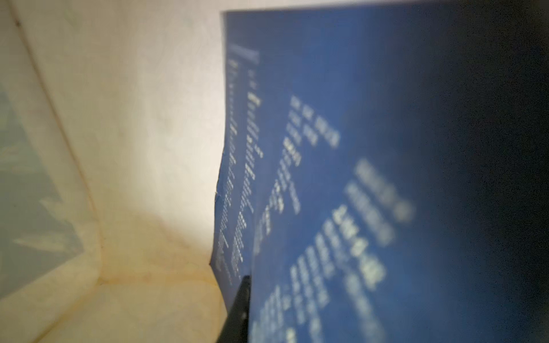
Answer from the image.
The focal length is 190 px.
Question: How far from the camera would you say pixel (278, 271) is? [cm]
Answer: 10.5 cm

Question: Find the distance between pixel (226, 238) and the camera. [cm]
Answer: 17.5 cm

